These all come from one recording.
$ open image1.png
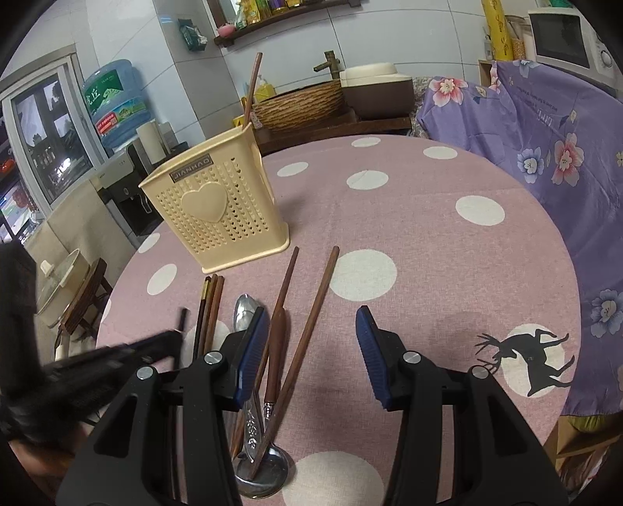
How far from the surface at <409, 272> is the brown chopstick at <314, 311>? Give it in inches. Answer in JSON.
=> {"value_in": 4.0}
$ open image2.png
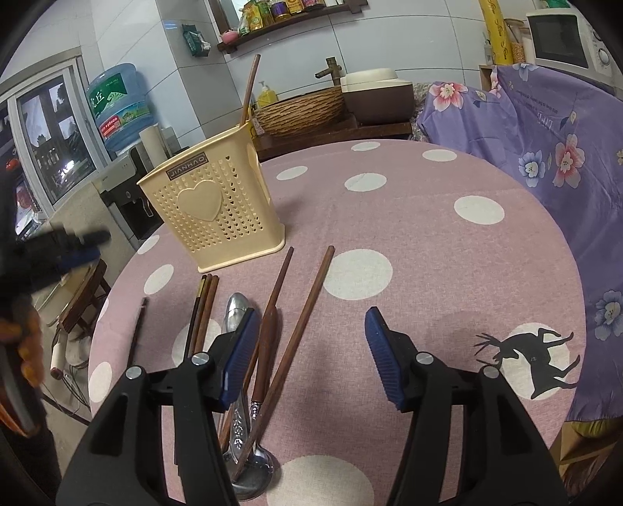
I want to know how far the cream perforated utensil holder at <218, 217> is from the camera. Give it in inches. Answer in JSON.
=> {"value_in": 10.5}
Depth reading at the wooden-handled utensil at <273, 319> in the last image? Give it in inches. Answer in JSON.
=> {"value_in": 8.4}
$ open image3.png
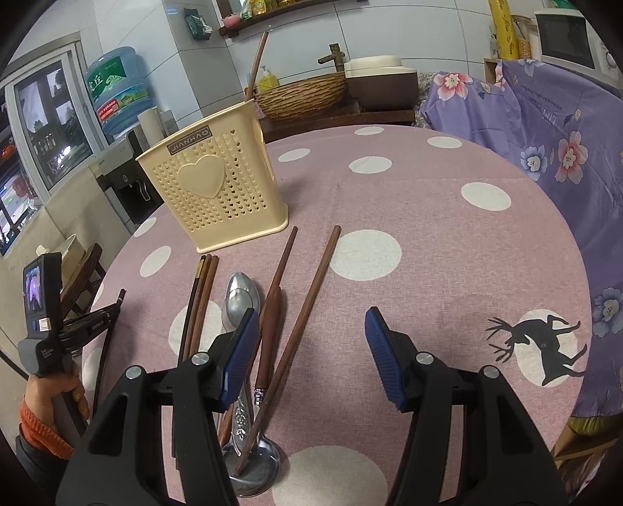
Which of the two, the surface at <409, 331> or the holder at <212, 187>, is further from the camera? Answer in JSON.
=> {"value": "holder at <212, 187>"}
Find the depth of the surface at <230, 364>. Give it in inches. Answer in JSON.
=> {"value_in": 2.9}
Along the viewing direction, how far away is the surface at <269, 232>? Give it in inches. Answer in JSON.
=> {"value_in": 11.5}
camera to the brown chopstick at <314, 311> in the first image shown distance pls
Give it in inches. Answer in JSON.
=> {"value_in": 8.6}
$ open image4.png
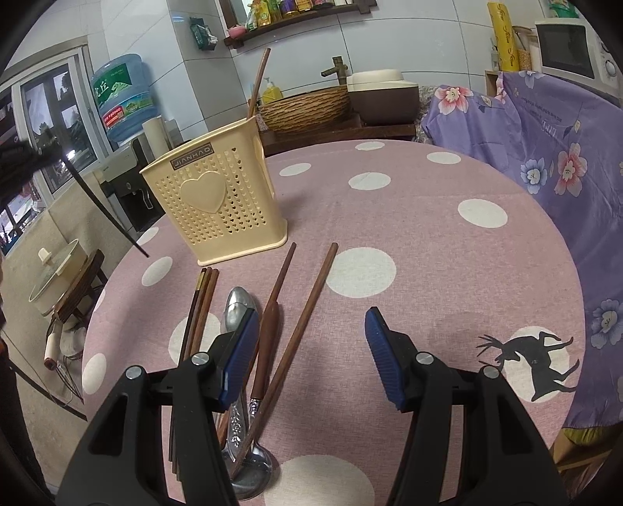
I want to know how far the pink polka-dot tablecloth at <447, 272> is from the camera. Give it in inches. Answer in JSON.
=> {"value_in": 8.0}
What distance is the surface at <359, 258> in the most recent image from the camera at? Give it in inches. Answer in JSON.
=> {"value_in": 9.9}
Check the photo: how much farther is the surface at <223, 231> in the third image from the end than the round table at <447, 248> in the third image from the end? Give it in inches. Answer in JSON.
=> {"value_in": 2.2}
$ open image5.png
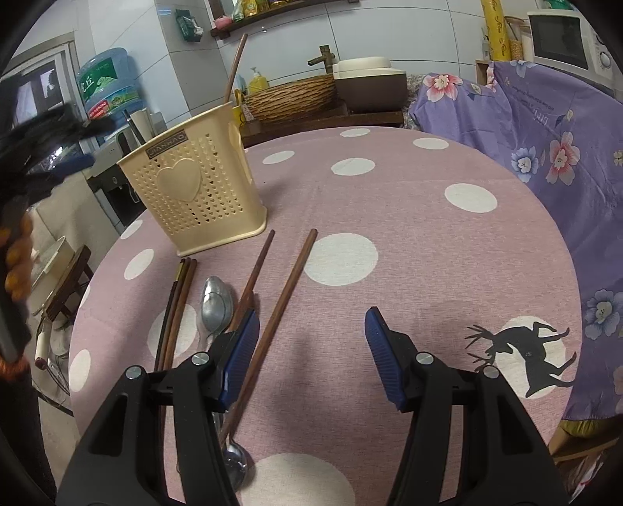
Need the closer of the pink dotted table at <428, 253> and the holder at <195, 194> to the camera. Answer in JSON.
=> {"value": "pink dotted table"}
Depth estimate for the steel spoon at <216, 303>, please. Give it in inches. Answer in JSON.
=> {"value_in": 7.8}
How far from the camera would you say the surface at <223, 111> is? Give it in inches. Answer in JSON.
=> {"value_in": 7.7}
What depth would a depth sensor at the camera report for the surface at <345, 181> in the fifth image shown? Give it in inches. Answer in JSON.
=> {"value_in": 13.2}
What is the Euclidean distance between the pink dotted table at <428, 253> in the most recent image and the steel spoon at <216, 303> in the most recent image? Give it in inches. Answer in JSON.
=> {"value_in": 7.8}
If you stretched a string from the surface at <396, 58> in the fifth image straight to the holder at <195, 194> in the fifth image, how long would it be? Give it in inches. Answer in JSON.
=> {"value_in": 45.6}
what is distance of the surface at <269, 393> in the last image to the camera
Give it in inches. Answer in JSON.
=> {"value_in": 5.7}
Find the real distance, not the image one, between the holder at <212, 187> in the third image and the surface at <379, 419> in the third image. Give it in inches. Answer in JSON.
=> {"value_in": 10.5}
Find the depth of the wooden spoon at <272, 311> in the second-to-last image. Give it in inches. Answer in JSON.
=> {"value_in": 8.6}
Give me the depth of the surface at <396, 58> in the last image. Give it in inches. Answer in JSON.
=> {"value_in": 31.8}
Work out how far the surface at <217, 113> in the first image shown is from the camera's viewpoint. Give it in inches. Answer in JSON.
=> {"value_in": 36.7}
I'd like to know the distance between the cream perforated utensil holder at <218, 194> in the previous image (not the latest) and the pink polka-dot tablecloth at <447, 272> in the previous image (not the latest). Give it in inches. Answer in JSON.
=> {"value_in": 10.0}
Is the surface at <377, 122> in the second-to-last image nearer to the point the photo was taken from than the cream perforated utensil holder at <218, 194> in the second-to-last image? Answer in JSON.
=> {"value": false}
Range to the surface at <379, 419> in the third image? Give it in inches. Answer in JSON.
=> {"value_in": 4.7}
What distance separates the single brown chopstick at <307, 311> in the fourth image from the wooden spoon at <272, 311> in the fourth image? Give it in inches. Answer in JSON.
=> {"value_in": 1.3}
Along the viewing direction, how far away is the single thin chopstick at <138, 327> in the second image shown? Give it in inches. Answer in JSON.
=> {"value_in": 10.5}
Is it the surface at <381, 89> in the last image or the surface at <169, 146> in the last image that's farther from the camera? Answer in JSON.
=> {"value": "surface at <381, 89> in the last image"}
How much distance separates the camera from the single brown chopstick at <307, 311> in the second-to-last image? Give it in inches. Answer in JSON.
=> {"value_in": 8.3}
